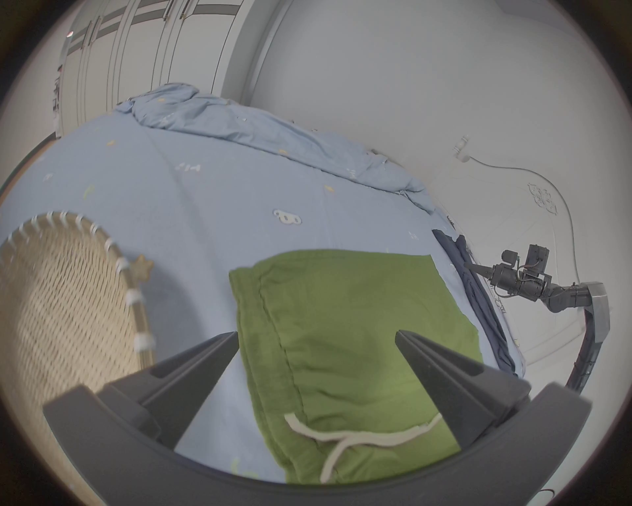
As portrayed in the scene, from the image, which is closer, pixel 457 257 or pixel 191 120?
pixel 191 120

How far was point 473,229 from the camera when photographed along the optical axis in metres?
0.825

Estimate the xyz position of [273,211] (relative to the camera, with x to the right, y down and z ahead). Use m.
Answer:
(-0.073, -0.069, 0.277)

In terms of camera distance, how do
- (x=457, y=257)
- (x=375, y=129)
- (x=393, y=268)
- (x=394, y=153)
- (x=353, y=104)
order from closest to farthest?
(x=393, y=268)
(x=457, y=257)
(x=353, y=104)
(x=375, y=129)
(x=394, y=153)

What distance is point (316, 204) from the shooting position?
34.9 centimetres

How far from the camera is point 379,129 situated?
4.151 feet

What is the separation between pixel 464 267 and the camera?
54.0cm

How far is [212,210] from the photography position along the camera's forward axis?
0.734 ft

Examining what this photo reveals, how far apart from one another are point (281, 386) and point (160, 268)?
0.174 metres

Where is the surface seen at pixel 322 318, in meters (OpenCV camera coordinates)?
(0.007, 0.076, 0.191)

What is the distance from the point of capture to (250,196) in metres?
0.277

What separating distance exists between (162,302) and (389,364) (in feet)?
0.857

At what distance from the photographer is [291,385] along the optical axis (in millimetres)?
132

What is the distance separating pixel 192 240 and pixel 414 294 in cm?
36.2

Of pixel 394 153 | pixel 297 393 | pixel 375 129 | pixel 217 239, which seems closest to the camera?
pixel 297 393

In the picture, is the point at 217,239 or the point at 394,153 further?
the point at 394,153

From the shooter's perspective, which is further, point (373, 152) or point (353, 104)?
point (373, 152)

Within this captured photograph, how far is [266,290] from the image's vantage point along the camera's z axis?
0.186m

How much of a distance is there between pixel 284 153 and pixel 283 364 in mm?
497

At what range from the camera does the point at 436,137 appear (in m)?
1.156

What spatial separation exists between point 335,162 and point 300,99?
3.413ft

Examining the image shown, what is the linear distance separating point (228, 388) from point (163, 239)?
179 millimetres

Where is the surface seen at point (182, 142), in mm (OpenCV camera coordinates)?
(-326, -268, 298)
